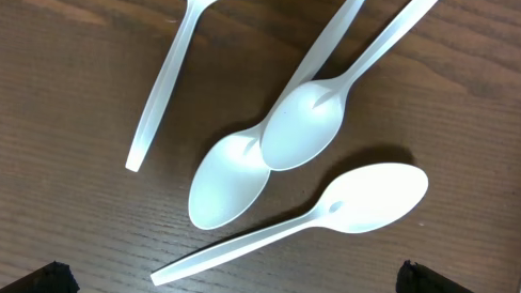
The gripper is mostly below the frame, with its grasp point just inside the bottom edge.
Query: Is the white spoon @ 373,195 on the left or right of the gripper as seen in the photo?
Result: right
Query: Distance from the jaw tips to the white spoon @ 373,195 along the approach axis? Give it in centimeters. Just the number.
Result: 9.7
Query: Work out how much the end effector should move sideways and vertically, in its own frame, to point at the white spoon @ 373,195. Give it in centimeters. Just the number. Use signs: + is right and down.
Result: [8.0, 3.2]
